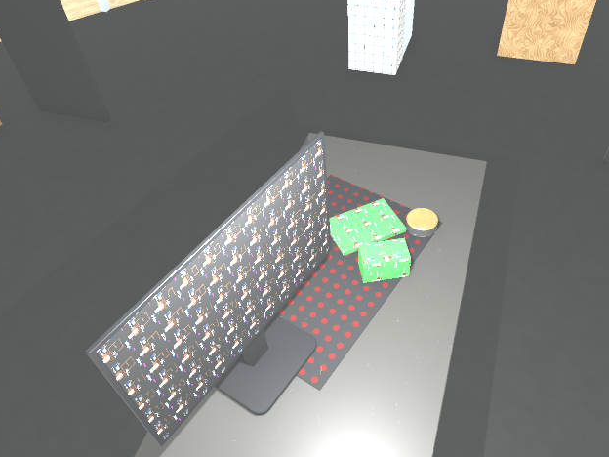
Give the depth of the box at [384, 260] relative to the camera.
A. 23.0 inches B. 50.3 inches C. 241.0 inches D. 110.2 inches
B.
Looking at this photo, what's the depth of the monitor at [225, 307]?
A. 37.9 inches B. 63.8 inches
A.
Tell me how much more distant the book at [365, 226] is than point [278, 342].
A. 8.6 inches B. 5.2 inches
A.
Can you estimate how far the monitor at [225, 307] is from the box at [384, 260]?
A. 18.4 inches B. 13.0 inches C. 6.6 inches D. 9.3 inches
A.
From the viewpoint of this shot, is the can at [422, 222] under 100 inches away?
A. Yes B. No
A.
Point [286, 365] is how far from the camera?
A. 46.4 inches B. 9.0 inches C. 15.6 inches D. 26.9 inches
A.
